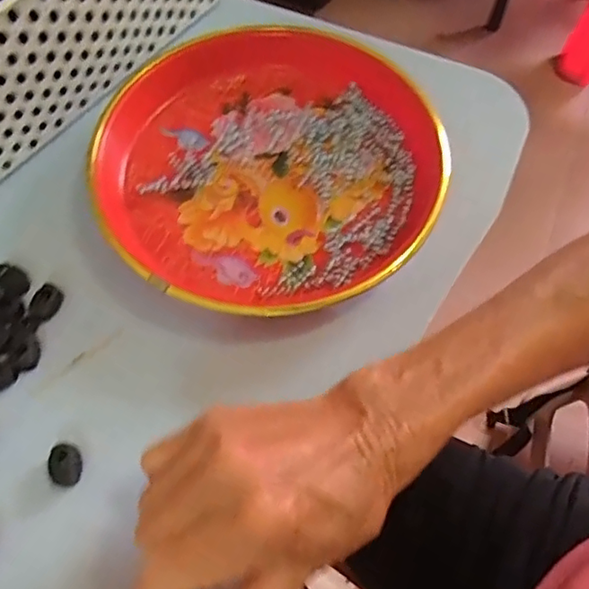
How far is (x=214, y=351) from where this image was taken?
13.62 inches

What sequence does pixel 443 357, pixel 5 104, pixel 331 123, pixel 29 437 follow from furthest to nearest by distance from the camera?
pixel 331 123
pixel 5 104
pixel 29 437
pixel 443 357

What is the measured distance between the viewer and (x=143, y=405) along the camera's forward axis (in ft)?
1.08

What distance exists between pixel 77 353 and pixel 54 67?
0.569 ft

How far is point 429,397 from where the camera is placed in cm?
27.0

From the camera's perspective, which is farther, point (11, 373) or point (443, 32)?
point (443, 32)

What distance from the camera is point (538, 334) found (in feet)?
0.93

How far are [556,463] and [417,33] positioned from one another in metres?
1.13

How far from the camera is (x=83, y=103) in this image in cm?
40.6

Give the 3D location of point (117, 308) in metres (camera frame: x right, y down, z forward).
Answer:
(-0.107, 0.008, 0.358)

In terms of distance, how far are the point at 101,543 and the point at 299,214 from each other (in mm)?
217

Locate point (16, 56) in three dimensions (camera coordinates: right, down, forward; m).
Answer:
(-0.157, -0.134, 0.334)

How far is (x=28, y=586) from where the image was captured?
0.930 feet

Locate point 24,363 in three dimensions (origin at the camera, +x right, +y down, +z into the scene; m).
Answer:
(-0.151, 0.038, 0.332)

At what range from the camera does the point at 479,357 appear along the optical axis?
0.28 metres

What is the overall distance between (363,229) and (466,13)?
1.41 metres

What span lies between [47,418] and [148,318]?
0.08m

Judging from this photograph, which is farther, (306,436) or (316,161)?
(316,161)

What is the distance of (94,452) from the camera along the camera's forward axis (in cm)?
31.5

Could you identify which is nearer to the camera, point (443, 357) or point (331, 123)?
point (443, 357)

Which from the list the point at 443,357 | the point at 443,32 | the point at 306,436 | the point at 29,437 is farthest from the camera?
the point at 443,32

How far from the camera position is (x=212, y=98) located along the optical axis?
1.384ft

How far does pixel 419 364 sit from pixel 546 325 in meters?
0.06
